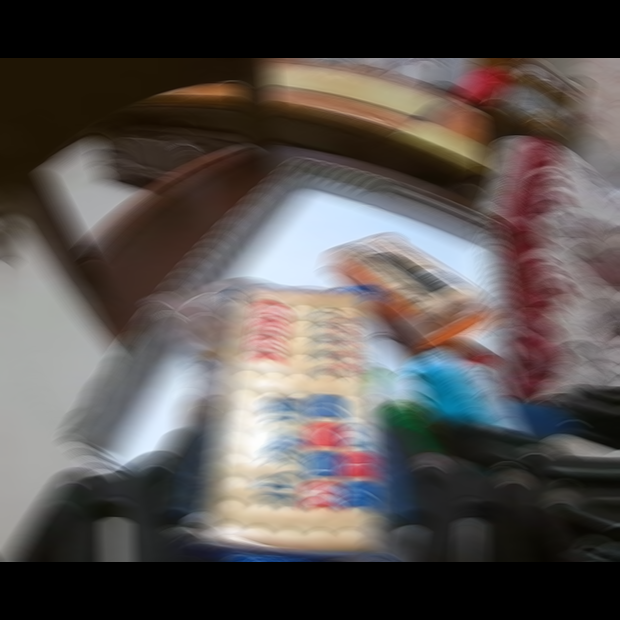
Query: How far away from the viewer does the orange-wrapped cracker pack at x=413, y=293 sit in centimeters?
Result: 18.0
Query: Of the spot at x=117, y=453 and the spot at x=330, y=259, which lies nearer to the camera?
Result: spot at x=117, y=453
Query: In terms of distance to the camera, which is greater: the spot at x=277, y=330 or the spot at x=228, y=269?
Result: spot at x=228, y=269
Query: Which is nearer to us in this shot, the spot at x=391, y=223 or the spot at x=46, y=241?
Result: spot at x=46, y=241
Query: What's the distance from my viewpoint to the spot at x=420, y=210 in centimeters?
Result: 28.6
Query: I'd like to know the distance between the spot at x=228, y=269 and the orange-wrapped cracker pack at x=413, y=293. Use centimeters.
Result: 14.2
